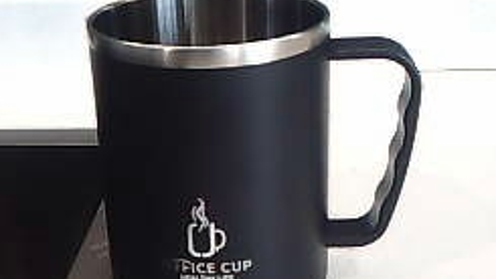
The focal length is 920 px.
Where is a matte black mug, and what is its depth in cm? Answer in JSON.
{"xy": [213, 75], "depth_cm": 28.4}
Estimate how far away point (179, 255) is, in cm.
31.1
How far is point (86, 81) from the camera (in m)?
0.602
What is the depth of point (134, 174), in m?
0.309
